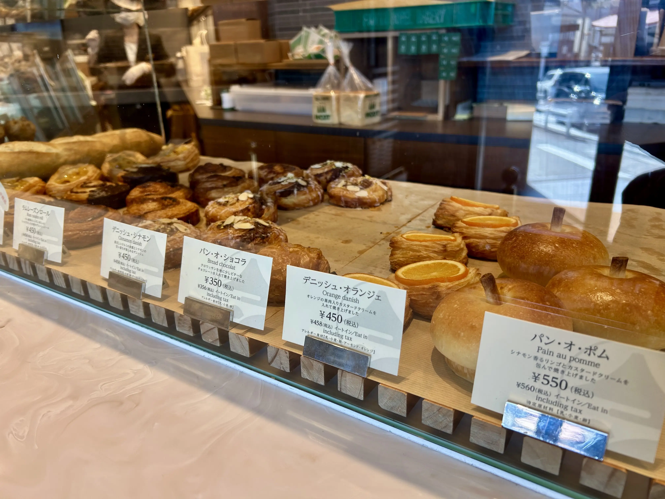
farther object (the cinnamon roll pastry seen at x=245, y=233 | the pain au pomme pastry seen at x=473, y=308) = The cinnamon roll pastry.
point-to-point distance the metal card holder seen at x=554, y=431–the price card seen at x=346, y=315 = 15.1 centimeters.
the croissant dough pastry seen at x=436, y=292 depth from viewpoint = 52.1 centimeters.
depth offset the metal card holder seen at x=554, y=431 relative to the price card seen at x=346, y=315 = -6.4 centimeters.
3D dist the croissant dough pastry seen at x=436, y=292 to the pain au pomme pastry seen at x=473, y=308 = 9.6 centimeters.
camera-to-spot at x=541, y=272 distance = 53.8 centimeters.
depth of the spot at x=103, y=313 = 60.6 centimeters.
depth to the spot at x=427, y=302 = 51.8 centimeters.
